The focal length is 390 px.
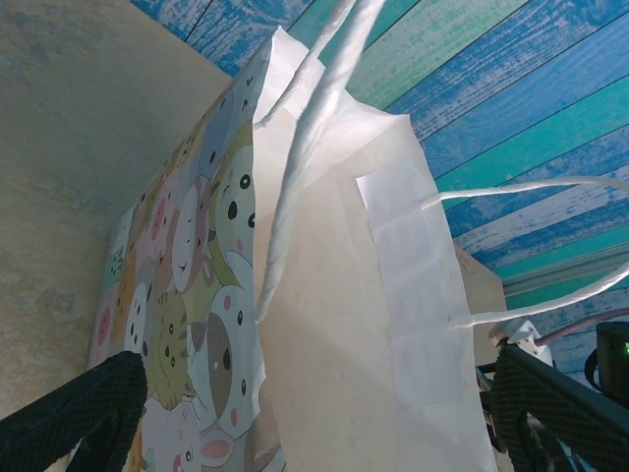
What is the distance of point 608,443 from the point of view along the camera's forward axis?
0.192 ft

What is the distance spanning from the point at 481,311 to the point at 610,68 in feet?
1.662

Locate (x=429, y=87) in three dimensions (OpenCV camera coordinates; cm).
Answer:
(17.0, -22.3, 57.0)

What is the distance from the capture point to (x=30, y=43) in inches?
14.62

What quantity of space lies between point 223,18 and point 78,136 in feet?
0.845

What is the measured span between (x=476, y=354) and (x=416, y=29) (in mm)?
594

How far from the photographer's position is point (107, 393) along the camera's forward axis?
80mm

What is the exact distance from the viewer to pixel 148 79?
45.3 centimetres

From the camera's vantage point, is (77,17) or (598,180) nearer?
(77,17)

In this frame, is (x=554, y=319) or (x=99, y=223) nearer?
(x=99, y=223)

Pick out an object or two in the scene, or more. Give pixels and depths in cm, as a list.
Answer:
- paper bag [334, 324]: 27.3 cm

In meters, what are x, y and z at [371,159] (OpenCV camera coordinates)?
(0.038, -0.053, 0.264)

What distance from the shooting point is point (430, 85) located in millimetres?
567

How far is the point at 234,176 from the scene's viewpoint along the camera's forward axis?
0.471 ft

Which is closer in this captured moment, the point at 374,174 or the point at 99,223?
the point at 374,174

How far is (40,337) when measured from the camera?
0.295 metres

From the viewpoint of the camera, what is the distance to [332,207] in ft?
0.957

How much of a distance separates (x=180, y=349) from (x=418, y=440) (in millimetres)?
135
